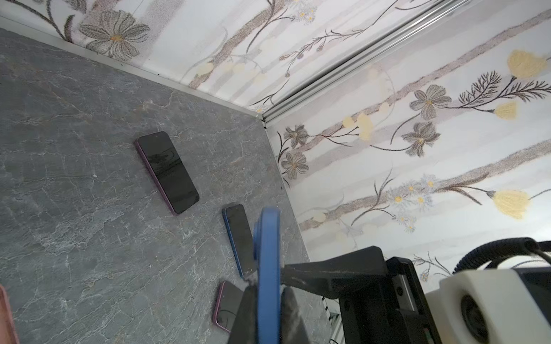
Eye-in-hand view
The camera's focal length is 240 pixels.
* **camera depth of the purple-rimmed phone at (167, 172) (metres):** 0.432
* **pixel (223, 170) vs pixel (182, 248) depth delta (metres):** 0.175
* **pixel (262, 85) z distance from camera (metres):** 0.778
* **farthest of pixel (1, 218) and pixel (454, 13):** pixel (454, 13)
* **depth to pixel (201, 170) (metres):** 0.523
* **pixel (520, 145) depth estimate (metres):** 0.646
